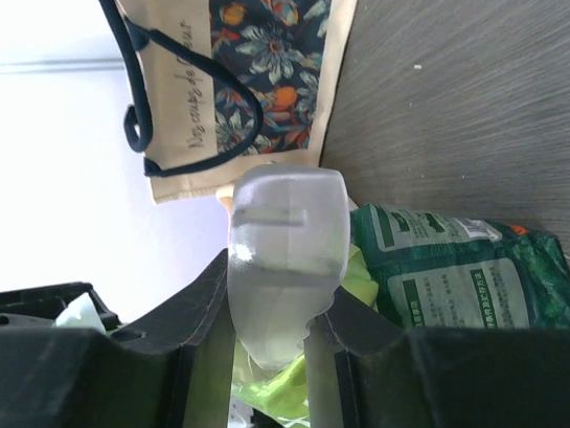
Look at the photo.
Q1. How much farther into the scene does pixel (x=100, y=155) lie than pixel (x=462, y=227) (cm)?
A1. roughly 77.9 cm

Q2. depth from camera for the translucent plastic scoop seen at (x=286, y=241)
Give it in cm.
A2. roughly 8.8 cm

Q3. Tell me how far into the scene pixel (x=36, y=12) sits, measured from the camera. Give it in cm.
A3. roughly 72.6 cm

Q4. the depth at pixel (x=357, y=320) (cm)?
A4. roughly 8.2 cm

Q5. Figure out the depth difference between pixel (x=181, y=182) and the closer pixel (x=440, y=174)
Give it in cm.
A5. roughly 25.3 cm

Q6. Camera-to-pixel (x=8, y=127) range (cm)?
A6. roughly 94.6 cm

